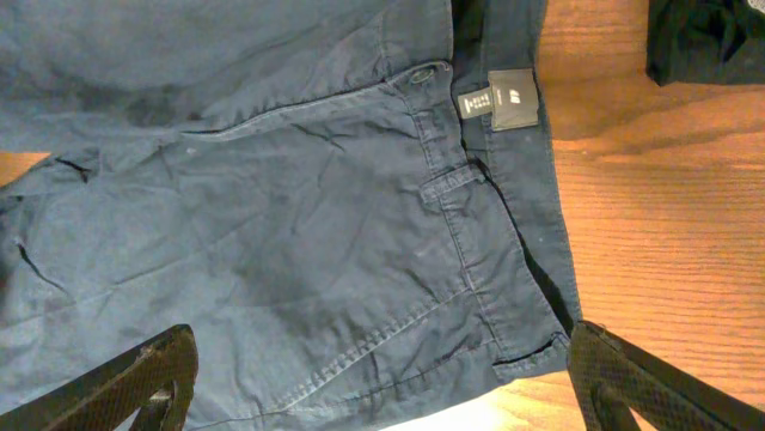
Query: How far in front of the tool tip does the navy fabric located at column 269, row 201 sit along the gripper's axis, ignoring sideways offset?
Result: It's 20.2 centimetres.
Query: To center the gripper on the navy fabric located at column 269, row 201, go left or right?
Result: I'm going with left.
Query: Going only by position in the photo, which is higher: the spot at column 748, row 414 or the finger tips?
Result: The finger tips are higher in the photo.
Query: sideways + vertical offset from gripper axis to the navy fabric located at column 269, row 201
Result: Shift 8.5 centimetres left and 4.4 centimetres down.
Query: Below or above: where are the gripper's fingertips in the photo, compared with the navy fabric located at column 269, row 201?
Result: In the photo, the gripper's fingertips are below the navy fabric located at column 269, row 201.
